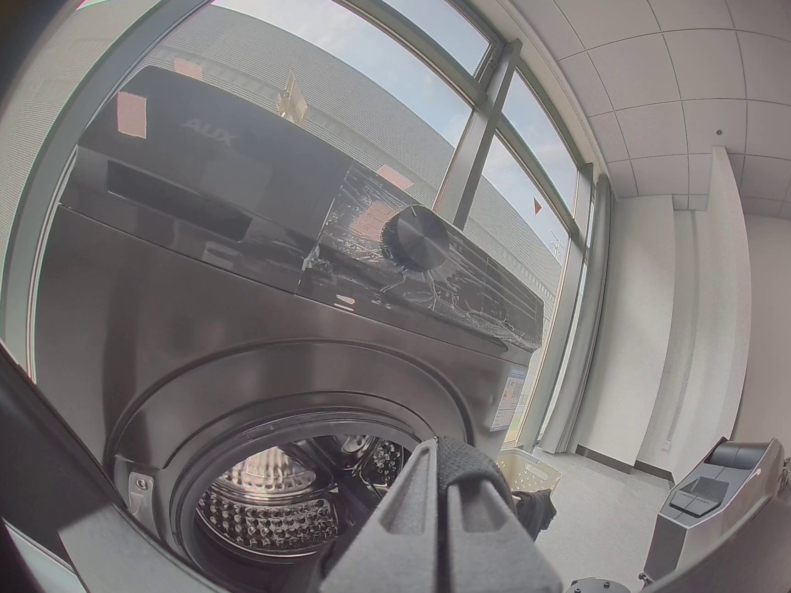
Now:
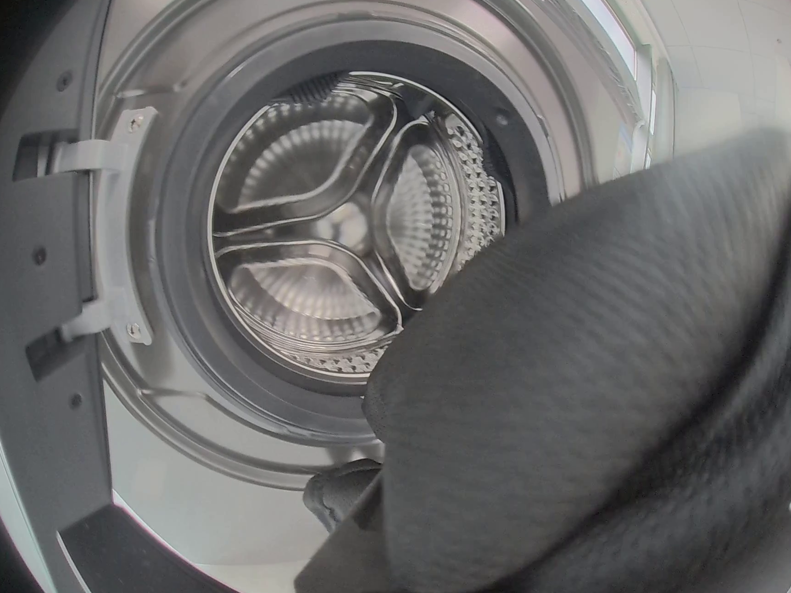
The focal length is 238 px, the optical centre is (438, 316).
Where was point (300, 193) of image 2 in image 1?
hidden
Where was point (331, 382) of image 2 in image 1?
[276, 563]
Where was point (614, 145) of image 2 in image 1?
[498, 393]
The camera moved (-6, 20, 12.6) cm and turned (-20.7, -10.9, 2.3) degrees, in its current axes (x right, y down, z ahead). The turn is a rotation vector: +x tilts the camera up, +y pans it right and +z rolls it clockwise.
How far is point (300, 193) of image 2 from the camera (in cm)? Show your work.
In image 1: hidden, so can't triangulate
Depth by eye ≈ 31.9 cm
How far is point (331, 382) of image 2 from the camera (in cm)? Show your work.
In image 1: (276, 563)
Lens distortion: too large to triangulate
Depth by eye ≈ 22.9 cm
